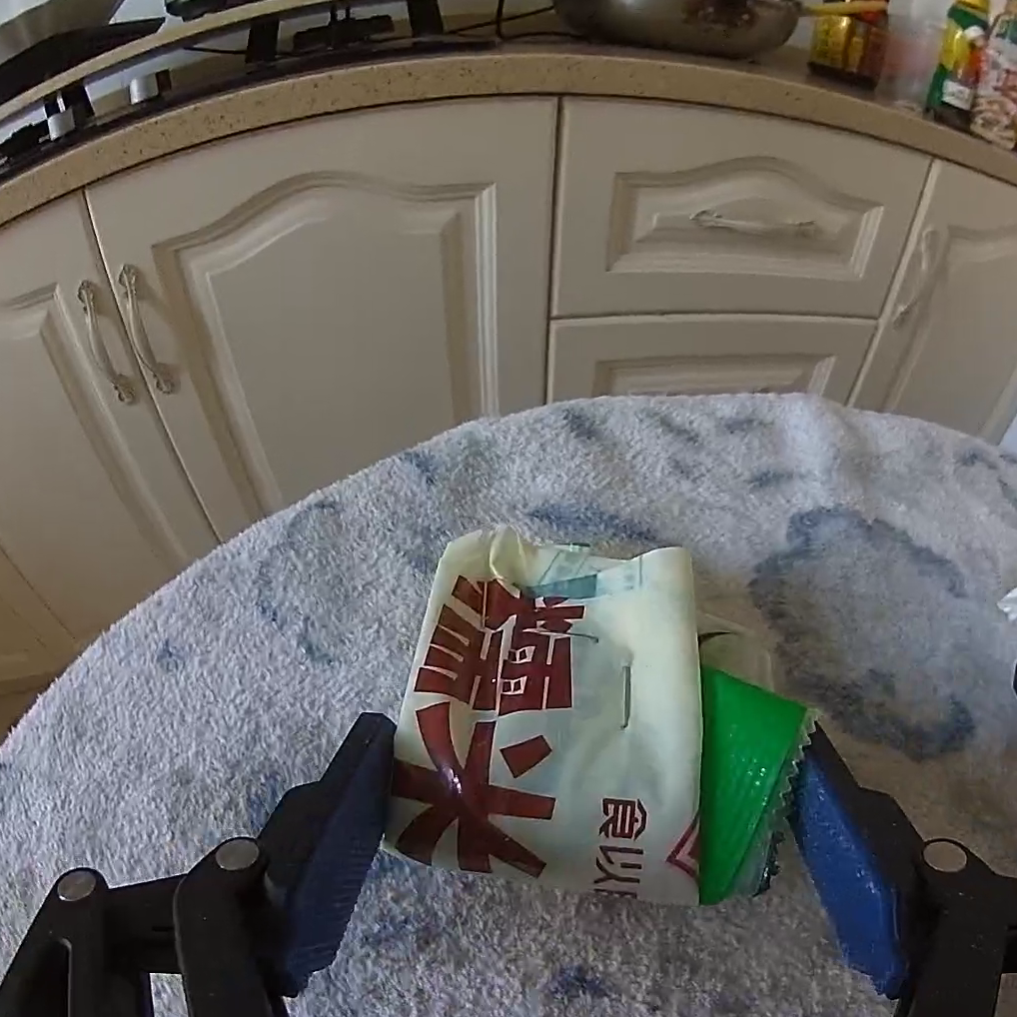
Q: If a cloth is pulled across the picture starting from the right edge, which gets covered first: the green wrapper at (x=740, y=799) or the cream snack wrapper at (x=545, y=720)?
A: the green wrapper
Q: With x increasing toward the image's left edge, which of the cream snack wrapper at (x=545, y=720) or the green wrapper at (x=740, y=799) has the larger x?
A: the cream snack wrapper
